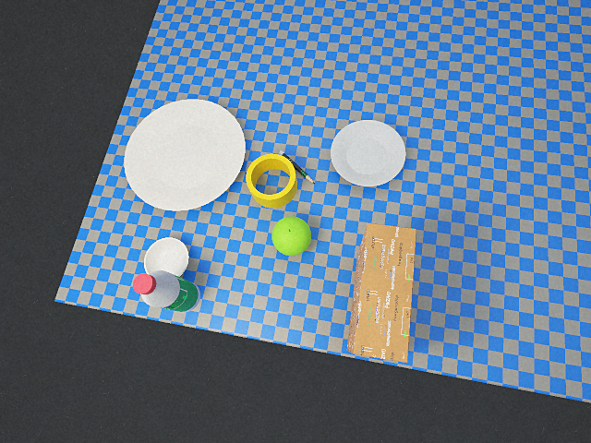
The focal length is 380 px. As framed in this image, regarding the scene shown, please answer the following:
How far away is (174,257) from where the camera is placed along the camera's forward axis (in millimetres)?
744

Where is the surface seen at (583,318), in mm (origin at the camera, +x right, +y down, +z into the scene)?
(493, 167, 652)

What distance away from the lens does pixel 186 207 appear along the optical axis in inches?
29.69

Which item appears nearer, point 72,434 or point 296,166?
point 296,166

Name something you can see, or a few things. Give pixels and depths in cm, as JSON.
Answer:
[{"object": "box", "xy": [383, 293], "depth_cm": 49.8}, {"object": "bowl", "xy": [166, 257], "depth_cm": 74.6}, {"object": "plate", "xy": [184, 154], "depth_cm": 81.1}, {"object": "bottle", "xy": [167, 291], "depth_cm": 59.1}]

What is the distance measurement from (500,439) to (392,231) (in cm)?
132.2

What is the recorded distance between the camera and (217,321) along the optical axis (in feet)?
2.309

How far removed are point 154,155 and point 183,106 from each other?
4.89 inches

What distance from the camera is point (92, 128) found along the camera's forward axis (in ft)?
6.414

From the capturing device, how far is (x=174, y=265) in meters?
0.739

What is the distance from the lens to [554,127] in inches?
29.96

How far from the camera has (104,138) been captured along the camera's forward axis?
1930mm

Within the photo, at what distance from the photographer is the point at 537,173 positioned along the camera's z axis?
28.95 inches

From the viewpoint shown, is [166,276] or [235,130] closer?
[166,276]

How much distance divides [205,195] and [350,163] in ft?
0.984

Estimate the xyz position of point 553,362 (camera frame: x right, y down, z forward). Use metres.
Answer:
(0.432, 0.236, 0.636)

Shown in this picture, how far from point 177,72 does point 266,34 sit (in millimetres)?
226
